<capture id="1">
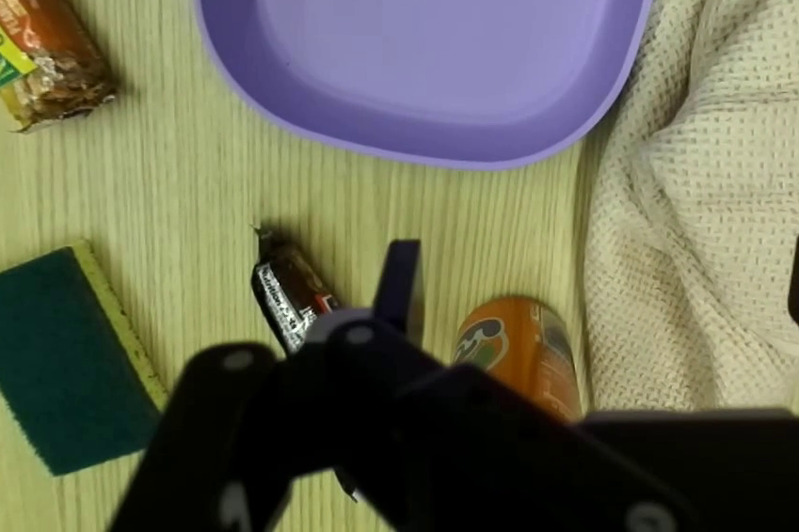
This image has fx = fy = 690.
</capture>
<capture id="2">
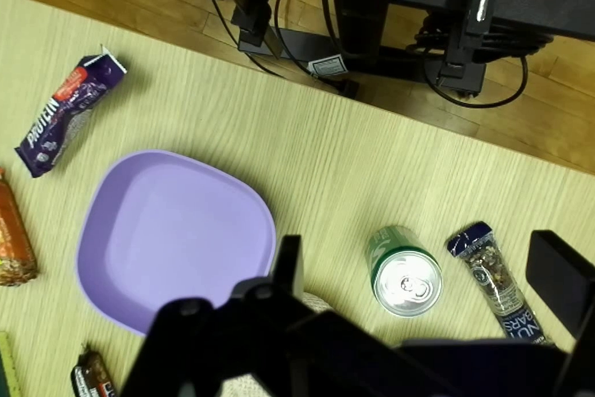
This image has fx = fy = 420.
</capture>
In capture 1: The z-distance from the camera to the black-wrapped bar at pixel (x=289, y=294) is 0.312 m.
